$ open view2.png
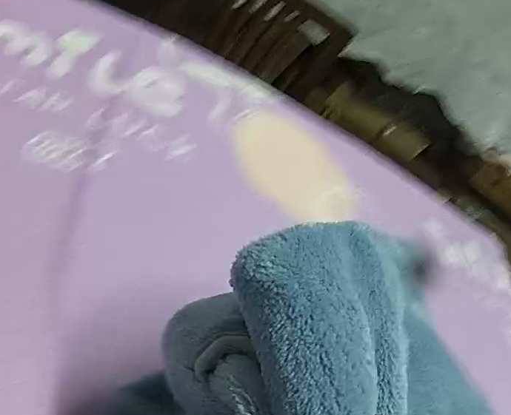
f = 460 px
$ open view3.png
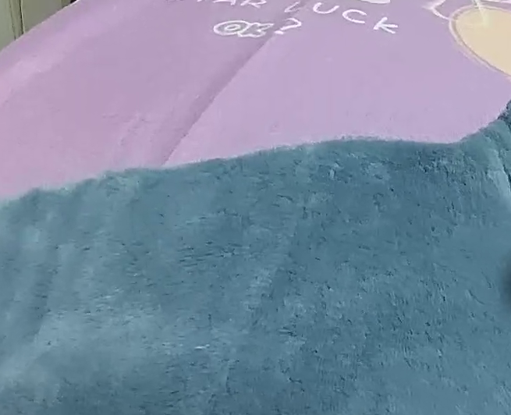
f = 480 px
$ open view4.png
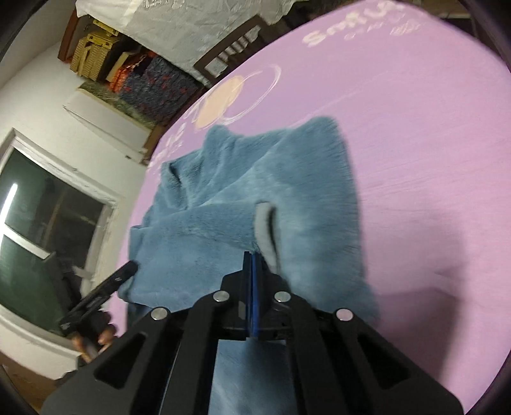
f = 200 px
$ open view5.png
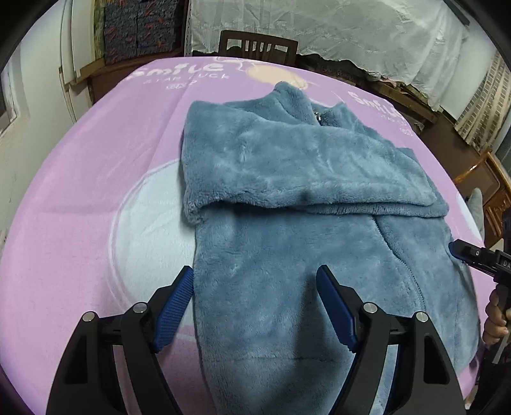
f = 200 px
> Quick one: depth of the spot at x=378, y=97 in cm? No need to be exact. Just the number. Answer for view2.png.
119
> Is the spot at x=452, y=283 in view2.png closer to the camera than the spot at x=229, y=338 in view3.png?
No
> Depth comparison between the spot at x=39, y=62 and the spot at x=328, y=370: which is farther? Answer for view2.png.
spot at x=39, y=62
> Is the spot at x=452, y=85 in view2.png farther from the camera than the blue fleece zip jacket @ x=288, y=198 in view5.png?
Yes
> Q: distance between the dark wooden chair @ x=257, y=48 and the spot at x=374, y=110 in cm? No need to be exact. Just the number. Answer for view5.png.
65
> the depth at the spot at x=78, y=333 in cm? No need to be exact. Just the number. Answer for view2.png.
20
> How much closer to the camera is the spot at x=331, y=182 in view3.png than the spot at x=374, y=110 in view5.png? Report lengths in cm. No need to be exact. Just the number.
26
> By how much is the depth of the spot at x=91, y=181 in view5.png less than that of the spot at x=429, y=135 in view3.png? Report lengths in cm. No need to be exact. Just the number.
10
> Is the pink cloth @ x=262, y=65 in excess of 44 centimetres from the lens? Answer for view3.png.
No
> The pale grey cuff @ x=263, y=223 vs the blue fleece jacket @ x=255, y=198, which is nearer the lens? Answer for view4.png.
pale grey cuff
